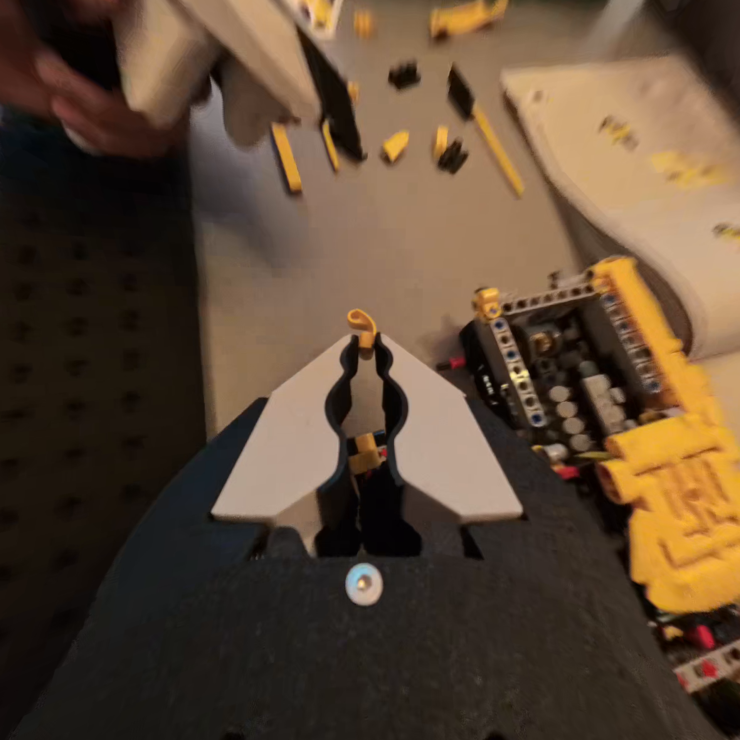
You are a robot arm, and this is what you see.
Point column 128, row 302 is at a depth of 0.160 m.
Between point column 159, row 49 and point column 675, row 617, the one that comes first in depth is point column 159, row 49.
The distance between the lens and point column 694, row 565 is 0.111 m.
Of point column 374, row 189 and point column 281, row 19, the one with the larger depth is point column 374, row 189.
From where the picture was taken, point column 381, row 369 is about 0.126 m away.
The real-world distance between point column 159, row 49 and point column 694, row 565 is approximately 0.256 m.
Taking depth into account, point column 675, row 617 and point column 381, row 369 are 0.166 m apart.
